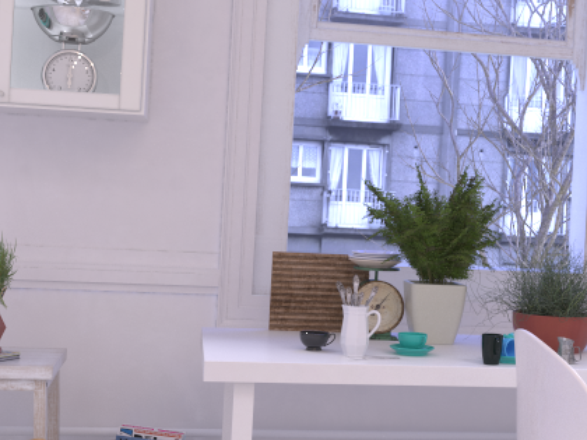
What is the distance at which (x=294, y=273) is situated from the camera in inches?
148

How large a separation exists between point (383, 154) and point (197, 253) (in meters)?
3.55

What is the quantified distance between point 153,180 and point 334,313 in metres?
0.75

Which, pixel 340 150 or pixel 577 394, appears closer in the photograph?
pixel 577 394

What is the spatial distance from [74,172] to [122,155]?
0.51ft

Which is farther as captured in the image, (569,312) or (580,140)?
(580,140)

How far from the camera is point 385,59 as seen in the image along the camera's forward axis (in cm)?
744

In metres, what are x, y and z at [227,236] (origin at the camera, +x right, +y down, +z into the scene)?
(-0.21, 0.05, 4.04)

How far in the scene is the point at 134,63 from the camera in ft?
11.9

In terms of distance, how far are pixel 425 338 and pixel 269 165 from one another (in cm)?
106

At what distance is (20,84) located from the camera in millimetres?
3598

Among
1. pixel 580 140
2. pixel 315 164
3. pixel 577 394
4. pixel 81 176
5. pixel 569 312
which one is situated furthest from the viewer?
pixel 315 164

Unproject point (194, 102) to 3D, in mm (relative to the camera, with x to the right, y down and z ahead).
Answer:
(-311, -376, 4033)

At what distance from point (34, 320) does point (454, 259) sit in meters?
1.38

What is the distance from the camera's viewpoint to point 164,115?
4.02m

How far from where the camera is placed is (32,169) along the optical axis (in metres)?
4.00

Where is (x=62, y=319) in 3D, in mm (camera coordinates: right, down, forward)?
(-718, 310, 4019)

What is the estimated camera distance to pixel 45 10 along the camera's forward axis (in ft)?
11.8

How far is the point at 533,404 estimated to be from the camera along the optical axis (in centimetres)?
183

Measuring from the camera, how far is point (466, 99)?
7.49 meters

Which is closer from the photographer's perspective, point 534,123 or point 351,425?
point 351,425

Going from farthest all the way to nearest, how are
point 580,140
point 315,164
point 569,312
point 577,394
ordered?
1. point 315,164
2. point 580,140
3. point 569,312
4. point 577,394

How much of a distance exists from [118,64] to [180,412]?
1.16 meters
